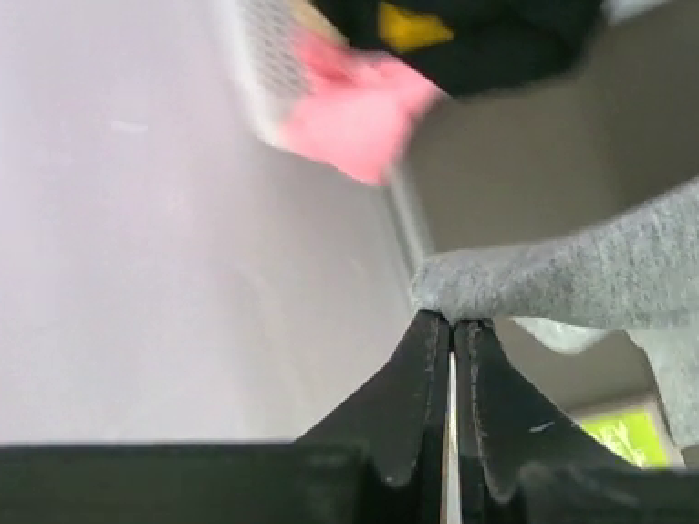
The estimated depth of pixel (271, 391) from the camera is 50.5 cm.
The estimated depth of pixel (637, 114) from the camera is 46.1 cm.
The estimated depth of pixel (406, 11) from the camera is 45.5 cm.
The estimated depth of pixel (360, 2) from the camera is 48.8 cm.
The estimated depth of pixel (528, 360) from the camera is 52.9 cm.
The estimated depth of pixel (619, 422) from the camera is 46.1 cm.
